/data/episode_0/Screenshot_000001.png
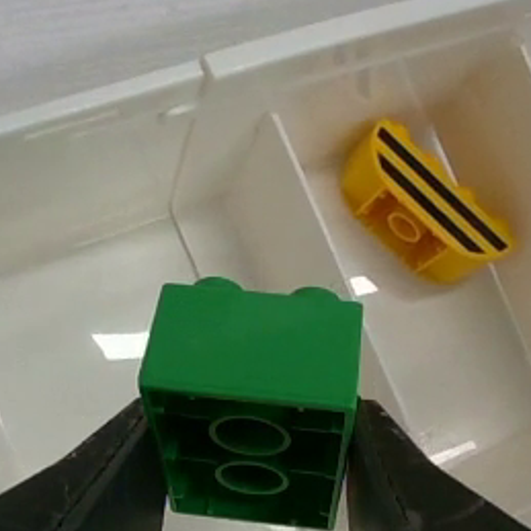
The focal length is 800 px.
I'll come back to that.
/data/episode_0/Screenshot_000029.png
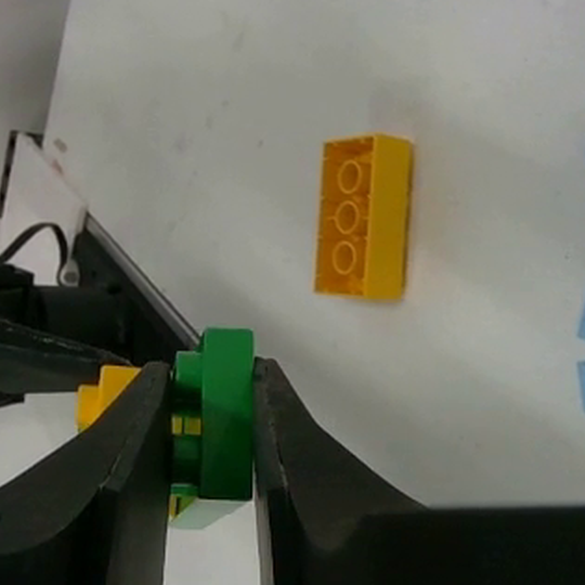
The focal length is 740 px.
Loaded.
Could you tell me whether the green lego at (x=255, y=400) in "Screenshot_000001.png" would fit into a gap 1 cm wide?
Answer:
No
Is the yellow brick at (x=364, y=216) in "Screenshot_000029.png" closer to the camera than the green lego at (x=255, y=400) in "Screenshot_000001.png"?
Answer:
No
